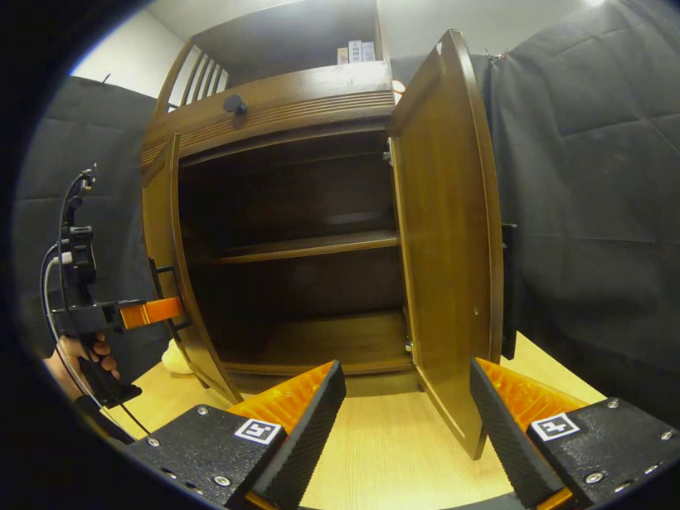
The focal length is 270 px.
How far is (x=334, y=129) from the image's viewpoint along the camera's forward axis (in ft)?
1.311

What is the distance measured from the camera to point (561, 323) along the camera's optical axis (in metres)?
0.624

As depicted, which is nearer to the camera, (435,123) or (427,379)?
(435,123)

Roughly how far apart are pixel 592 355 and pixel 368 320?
27.80 inches

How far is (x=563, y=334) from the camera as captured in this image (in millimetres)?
610

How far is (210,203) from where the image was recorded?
705 mm

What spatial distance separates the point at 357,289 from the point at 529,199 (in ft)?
2.418

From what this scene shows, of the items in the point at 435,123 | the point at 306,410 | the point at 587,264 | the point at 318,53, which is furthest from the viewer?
the point at 318,53

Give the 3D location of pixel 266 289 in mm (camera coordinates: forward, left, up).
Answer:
(817, 236, -123)

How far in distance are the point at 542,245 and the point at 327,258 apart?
0.739 metres

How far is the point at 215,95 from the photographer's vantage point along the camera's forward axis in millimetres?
396

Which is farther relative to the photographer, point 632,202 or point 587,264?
point 587,264

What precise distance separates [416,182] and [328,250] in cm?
19.9

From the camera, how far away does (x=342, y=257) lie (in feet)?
2.539

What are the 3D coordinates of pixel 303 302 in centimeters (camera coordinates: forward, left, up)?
(81.5, 11.9, -16.5)

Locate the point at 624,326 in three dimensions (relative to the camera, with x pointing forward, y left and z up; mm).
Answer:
(364, -710, -233)

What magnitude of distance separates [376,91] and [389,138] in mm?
113

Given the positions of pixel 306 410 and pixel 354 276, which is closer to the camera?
pixel 306 410

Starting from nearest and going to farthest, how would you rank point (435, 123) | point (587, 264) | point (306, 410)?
point (306, 410) < point (435, 123) < point (587, 264)

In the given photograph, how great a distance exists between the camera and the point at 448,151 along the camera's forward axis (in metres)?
0.187

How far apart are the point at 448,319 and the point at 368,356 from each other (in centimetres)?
33.4

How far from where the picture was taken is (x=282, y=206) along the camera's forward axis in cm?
74.9

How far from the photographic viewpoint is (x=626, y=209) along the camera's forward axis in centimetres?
36.5
